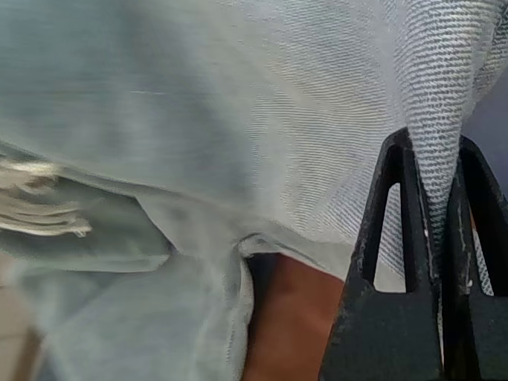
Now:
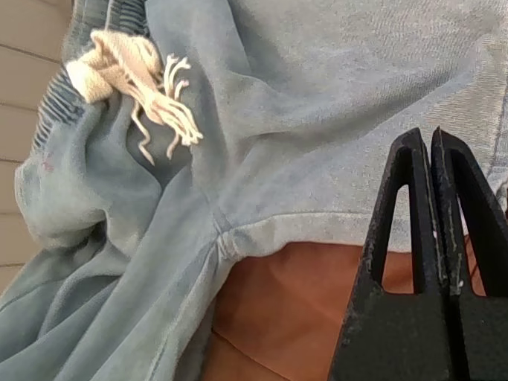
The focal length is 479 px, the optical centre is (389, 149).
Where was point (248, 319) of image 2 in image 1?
[274, 360]
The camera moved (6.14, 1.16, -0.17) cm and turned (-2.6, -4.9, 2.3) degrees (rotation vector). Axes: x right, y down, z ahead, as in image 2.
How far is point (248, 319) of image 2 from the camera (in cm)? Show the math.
Match in image 1: (274, 360)
Lens distortion: small
Without the rotation = (274, 360) rotated by (2.6, 4.9, -2.3) degrees = (326, 335)
Disparity in x = 326 - 248 = 78 px
Pixels from centre = 326 - 389 = -63 px
Depth = (focal length * move right - pixels from centre * move ahead) / disparity = (479 * 6.14 - (-63) * (-0.17)) / 78 = (2941.06 - 10.71) / 78 = 2930.35 / 78 = 37.6 cm
